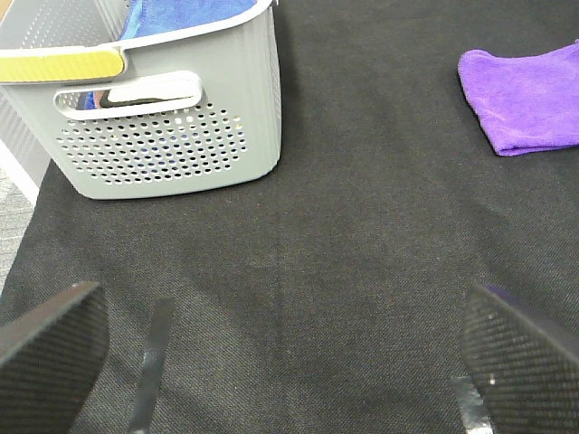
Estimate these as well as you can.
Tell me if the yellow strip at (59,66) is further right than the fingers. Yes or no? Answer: No
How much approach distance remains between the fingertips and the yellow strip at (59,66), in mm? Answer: 240 millimeters
